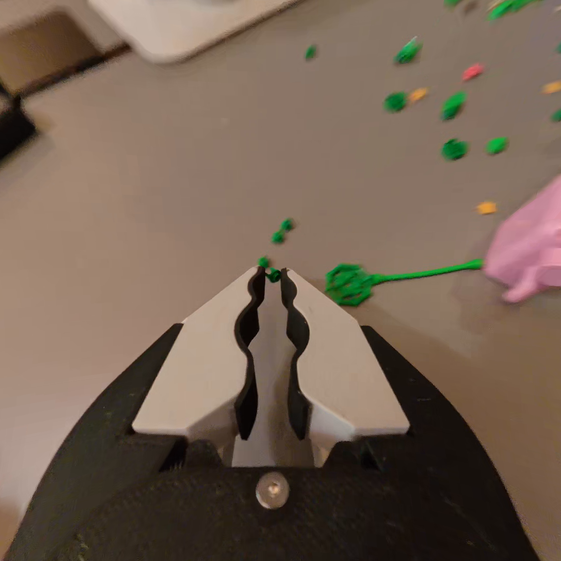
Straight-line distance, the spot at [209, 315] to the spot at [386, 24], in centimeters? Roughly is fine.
~34 centimeters
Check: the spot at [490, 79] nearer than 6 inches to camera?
Nope
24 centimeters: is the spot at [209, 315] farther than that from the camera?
Nope
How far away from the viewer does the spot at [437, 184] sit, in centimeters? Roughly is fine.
Around 21 centimeters.
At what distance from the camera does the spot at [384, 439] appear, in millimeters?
Estimated at 60 millimeters.
